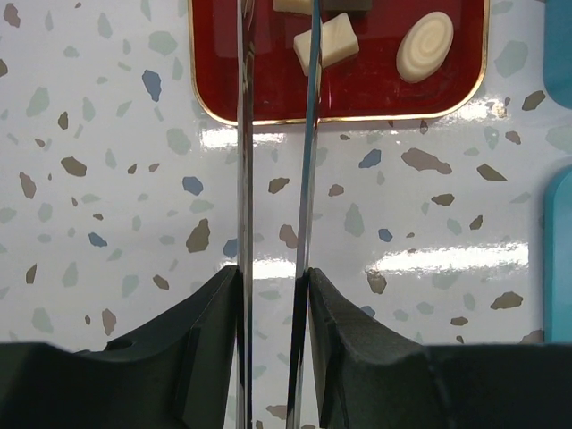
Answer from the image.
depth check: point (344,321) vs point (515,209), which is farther point (515,209)
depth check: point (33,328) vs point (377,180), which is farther point (33,328)
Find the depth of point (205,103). 8.3 inches
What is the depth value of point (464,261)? 8.6 inches
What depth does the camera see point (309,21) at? 8.4 inches
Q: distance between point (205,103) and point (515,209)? 7.8 inches
